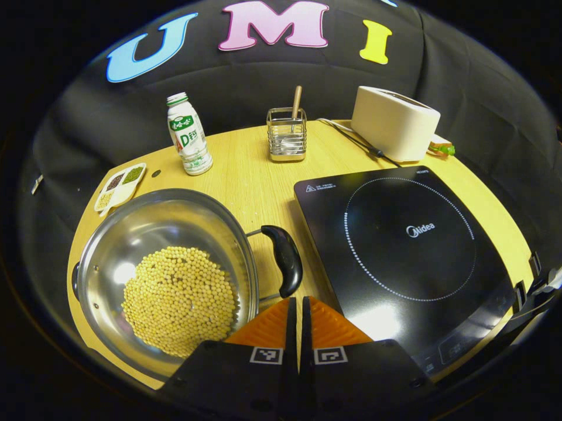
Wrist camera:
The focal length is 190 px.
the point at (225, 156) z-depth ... 16.3in.
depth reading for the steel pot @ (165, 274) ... 7.9in.
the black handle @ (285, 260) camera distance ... 5.6in.
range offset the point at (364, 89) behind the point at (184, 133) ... 1.7in.
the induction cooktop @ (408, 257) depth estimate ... 6.1in.
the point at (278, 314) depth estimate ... 4.2in.
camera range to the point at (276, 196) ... 12.1in.
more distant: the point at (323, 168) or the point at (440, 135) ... The point at (440, 135).
